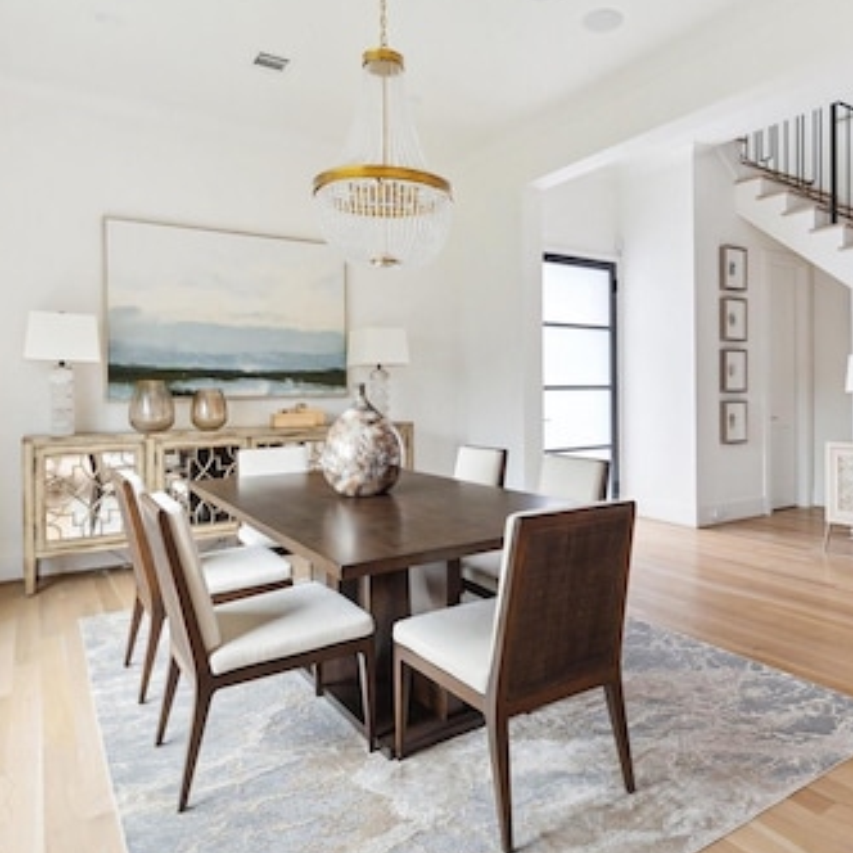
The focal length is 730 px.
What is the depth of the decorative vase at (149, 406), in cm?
441.4
